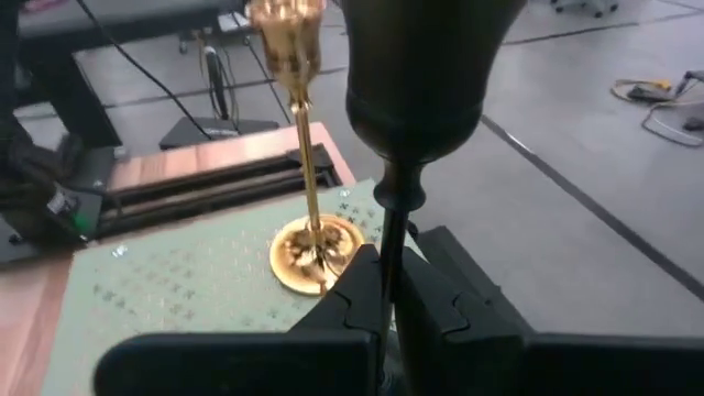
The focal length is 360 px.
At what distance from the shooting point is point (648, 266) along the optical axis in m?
1.374

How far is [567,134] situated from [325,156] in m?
1.988

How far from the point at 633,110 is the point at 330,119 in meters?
1.913

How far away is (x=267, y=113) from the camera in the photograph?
221.5cm

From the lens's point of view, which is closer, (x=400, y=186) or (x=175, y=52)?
(x=400, y=186)

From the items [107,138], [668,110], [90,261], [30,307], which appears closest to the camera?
[90,261]

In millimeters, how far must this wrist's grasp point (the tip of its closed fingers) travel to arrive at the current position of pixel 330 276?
123

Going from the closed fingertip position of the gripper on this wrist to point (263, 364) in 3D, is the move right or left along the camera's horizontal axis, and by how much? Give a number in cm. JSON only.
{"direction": "left", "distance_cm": 1.9}

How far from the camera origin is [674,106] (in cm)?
226.2

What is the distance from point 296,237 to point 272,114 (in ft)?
6.849

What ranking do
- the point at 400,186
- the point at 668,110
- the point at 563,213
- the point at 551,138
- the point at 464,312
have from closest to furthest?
the point at 464,312 < the point at 400,186 < the point at 563,213 < the point at 551,138 < the point at 668,110

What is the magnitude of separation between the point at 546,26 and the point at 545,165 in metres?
2.338

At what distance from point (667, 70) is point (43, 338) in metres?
3.673

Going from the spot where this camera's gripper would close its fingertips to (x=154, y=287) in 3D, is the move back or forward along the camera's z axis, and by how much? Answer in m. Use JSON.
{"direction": "forward", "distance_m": 0.119}

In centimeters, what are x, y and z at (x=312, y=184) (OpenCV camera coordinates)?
(-2.3, -0.9, 20.8)

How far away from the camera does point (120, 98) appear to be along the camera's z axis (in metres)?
2.486

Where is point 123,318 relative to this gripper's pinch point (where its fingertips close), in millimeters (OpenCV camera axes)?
(-148, 53, 103)

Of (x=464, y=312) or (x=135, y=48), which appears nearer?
(x=464, y=312)

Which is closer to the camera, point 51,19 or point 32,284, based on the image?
point 32,284

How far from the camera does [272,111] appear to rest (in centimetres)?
223.7

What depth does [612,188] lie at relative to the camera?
1705 mm

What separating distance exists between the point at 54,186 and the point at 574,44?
12.337 feet

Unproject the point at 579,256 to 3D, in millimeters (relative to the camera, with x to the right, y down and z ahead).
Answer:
(898, 225, 1408)

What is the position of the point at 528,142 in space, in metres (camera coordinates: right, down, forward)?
(0.985, -0.323, 1.996)

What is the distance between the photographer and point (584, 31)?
3.316 metres

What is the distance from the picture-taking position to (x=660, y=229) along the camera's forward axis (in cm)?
151.1

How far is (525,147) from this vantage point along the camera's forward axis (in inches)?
77.11
